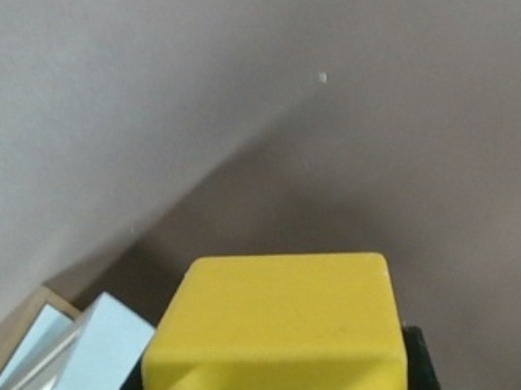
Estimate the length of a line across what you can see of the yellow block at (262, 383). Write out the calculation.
Actual span ≈ 5.2 cm
Edges: (144, 383), (405, 383)
Span in the image = 405 − 144 = 261 px
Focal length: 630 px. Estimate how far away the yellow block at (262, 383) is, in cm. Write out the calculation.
Depth = focal length × actual span ÷ span in the image = 630 × 5.2 ÷ 261 = 12.6 cm
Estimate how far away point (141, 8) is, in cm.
42.9
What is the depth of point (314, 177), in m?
0.48
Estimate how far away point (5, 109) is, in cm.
46.5
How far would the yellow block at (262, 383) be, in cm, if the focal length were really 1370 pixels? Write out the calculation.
Depth = focal length × actual span ÷ span in the image = 1370 × 5.2 ÷ 261 = 27.3 cm
